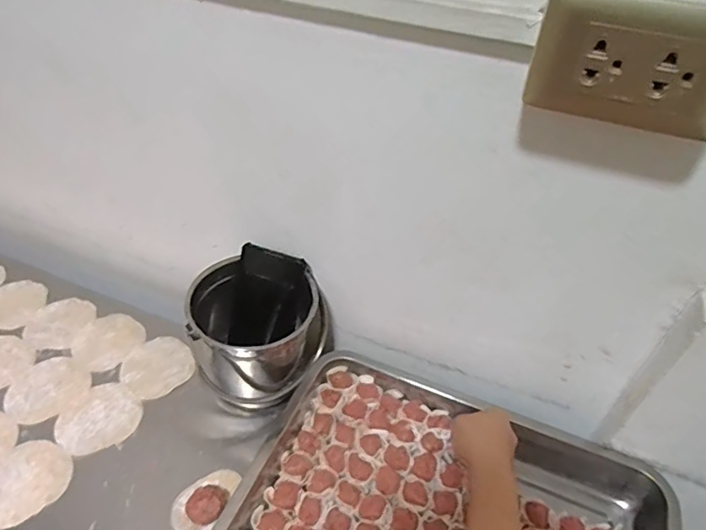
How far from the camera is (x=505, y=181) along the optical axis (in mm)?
431

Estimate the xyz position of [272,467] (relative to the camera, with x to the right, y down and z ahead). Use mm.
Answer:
(-82, 204, 531)

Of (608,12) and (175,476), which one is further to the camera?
(175,476)

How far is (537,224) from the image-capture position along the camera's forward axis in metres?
0.448

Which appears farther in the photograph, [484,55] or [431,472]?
[431,472]

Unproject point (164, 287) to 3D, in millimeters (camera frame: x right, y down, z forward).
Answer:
(-248, 29, 693)

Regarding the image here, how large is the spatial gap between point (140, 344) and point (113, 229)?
16.4 cm

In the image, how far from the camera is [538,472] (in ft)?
1.862

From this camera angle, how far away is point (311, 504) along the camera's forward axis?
503mm

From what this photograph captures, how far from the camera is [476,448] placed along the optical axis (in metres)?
0.451

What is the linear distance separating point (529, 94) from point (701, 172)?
14.2 cm

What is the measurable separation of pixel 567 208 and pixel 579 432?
0.277 meters

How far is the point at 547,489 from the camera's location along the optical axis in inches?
22.26

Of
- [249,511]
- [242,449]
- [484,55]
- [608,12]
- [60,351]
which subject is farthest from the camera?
[60,351]

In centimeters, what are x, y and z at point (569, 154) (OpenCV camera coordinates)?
(16.5, -8.4, 40.1)

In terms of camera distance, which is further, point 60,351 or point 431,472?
point 60,351

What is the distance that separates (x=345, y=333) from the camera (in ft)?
2.077

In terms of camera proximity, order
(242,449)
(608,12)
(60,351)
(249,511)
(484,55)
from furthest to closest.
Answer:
(60,351), (242,449), (249,511), (484,55), (608,12)

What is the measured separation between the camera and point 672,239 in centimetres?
41.1

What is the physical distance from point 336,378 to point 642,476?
0.327m

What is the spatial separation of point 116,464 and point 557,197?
502mm

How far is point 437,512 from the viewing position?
506 millimetres

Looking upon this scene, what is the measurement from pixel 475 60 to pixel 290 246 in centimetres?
28.9
